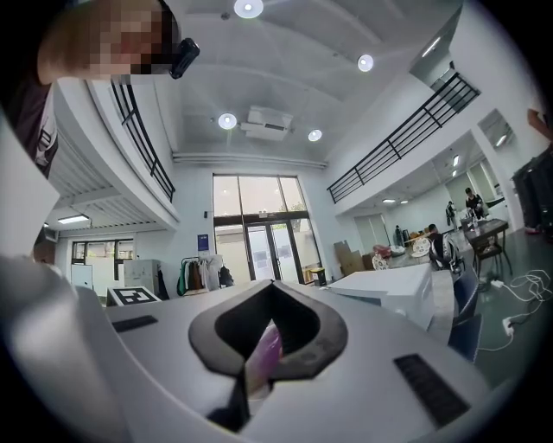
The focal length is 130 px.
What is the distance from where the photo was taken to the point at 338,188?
17.612ft

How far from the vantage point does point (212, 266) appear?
3117 mm

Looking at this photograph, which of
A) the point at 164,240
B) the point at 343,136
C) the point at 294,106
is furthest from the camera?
the point at 343,136

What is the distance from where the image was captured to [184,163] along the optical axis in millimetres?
4061

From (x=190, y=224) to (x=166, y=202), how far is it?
1.143 metres

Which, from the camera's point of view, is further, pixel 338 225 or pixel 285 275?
pixel 338 225

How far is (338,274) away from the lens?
449.9 cm

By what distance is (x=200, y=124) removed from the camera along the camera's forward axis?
3.593 metres

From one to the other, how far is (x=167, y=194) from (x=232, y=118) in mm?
2923

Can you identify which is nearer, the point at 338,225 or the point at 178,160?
the point at 178,160

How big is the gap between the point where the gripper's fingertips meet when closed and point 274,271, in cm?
437.7

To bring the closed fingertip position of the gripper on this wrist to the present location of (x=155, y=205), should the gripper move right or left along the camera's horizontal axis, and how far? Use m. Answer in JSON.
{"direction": "left", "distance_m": 2.442}

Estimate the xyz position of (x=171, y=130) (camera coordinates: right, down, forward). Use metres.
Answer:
(-2.968, -2.573, 2.742)

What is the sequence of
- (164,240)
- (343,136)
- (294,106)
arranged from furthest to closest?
(343,136), (294,106), (164,240)

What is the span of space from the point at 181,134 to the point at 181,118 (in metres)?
0.655

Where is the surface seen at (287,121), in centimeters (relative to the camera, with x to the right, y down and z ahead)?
(43.4, -334.6, 385.5)

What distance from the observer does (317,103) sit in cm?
355.3

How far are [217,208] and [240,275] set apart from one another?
2.293 m

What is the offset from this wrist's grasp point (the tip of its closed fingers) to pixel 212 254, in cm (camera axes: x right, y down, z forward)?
(-166.4, 90.5, 319.4)

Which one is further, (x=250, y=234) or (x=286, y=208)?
(x=286, y=208)

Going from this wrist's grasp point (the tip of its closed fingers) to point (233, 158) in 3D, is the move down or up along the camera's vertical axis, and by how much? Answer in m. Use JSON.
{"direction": "up", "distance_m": 2.251}

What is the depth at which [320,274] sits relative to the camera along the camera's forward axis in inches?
162.18

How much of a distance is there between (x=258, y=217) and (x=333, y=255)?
3204mm

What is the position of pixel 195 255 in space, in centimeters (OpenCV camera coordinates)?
(-218.6, 100.3, 324.6)

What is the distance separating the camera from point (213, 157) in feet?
13.461

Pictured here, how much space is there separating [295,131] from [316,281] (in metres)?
5.746

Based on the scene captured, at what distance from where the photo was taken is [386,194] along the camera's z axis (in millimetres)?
4150
